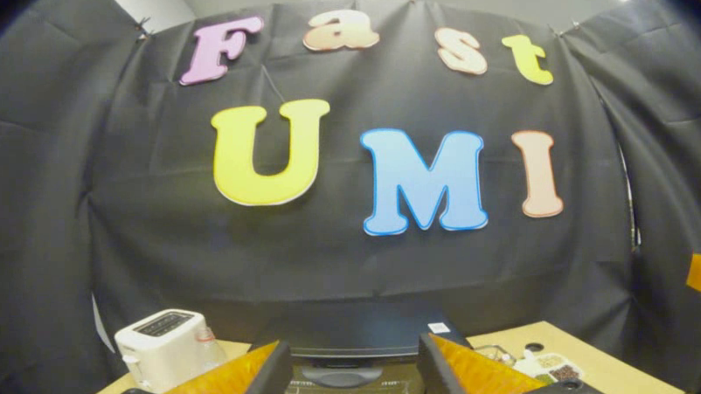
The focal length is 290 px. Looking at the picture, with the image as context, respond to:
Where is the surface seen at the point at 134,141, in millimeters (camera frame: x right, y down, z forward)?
(-739, -234, 735)

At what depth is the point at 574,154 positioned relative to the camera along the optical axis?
0.784 m

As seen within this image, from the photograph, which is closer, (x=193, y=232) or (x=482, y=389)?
(x=482, y=389)

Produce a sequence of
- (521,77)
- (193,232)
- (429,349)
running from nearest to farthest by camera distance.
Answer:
(429,349) < (193,232) < (521,77)

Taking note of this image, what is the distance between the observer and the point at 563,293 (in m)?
0.724

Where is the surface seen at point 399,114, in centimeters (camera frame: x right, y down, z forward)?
(14.7, -28.0, 79.5)

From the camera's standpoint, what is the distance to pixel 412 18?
87.8 centimetres

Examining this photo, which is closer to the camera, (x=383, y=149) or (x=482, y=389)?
(x=482, y=389)

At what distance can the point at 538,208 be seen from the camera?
0.762 meters

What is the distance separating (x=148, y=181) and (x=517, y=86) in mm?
1312

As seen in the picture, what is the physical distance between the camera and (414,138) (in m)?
0.784

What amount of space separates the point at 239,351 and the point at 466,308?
66.1 centimetres

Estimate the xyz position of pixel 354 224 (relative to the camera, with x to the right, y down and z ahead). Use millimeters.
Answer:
(10, 81, 731)

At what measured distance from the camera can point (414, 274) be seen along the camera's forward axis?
2.364 ft

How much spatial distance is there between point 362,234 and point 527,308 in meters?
0.629

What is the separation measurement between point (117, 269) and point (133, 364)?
52.6 cm

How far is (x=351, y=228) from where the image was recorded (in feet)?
2.395

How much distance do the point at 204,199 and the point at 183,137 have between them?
254 millimetres

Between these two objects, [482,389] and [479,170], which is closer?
[482,389]

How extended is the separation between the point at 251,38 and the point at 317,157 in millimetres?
665

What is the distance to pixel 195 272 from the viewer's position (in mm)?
693

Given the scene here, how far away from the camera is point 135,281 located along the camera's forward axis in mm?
671

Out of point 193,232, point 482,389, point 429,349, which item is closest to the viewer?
point 482,389
